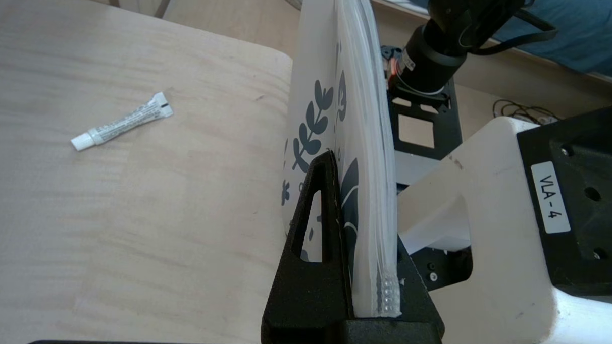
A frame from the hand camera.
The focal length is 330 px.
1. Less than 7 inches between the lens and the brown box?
I can't find the brown box in this picture.
